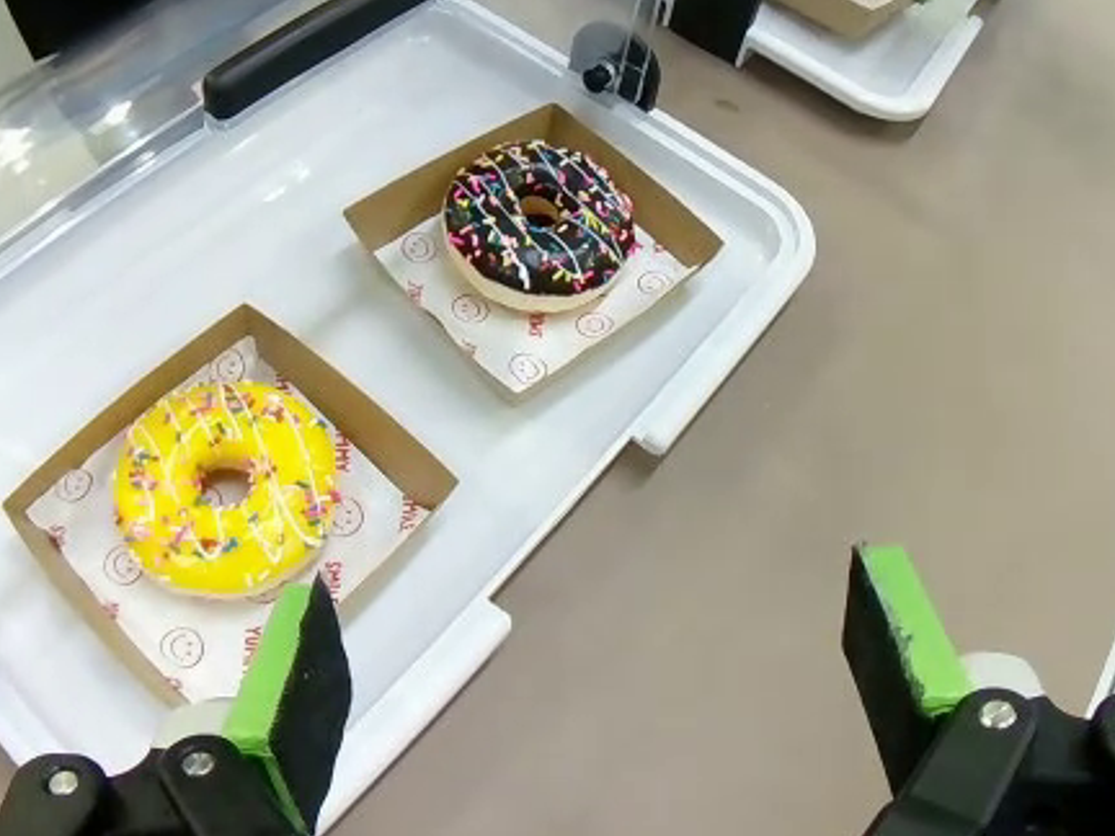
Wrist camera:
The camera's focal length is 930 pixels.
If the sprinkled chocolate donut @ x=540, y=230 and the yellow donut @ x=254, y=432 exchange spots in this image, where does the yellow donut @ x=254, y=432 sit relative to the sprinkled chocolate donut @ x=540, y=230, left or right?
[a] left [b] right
[b] right

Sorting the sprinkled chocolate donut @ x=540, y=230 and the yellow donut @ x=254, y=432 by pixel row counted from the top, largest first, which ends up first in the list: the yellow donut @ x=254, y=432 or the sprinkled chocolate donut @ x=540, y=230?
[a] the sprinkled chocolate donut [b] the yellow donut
[b] the yellow donut

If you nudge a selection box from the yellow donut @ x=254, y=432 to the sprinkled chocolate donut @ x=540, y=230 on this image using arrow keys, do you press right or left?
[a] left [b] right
[b] right

